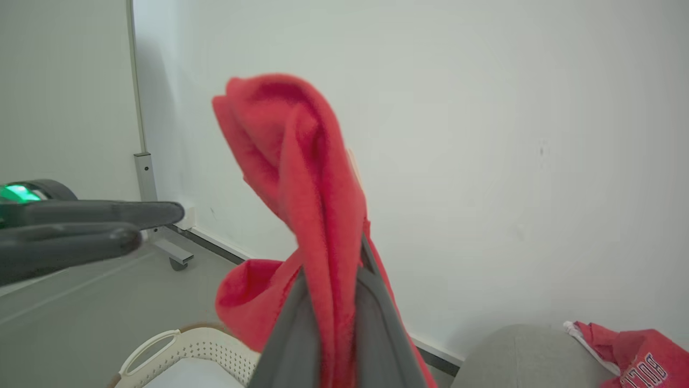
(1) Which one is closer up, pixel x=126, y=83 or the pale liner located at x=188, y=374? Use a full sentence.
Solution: Between pixel x=126, y=83 and the pale liner located at x=188, y=374, the one more in the foreground is the pale liner located at x=188, y=374.
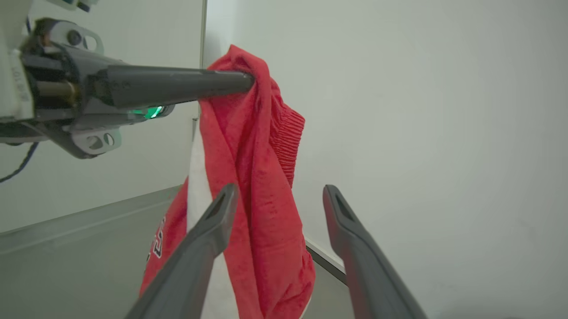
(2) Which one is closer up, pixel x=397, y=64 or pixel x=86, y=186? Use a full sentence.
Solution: Between pixel x=397, y=64 and pixel x=86, y=186, the one more in the foreground is pixel x=397, y=64.
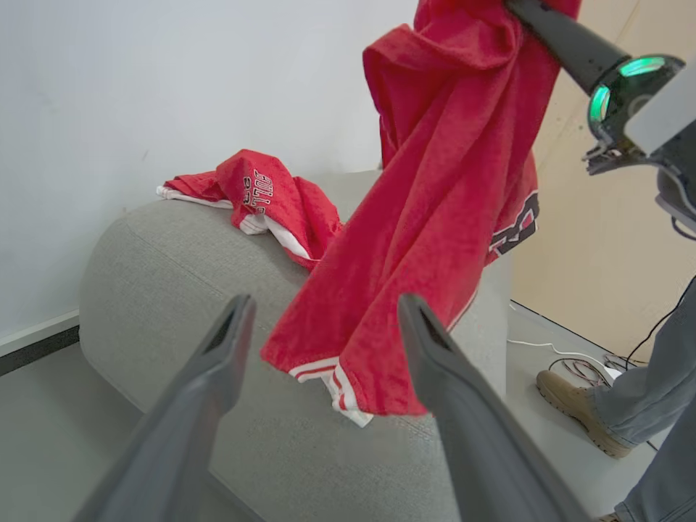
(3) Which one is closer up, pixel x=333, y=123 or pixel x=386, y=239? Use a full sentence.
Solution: Between pixel x=333, y=123 and pixel x=386, y=239, the one more in the foreground is pixel x=386, y=239.
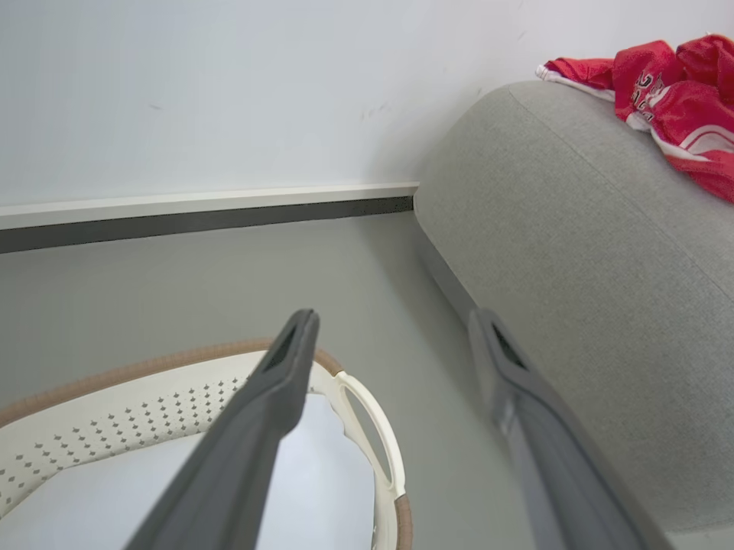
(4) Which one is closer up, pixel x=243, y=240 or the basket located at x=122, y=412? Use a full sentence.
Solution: Between pixel x=243, y=240 and the basket located at x=122, y=412, the one more in the foreground is the basket located at x=122, y=412.
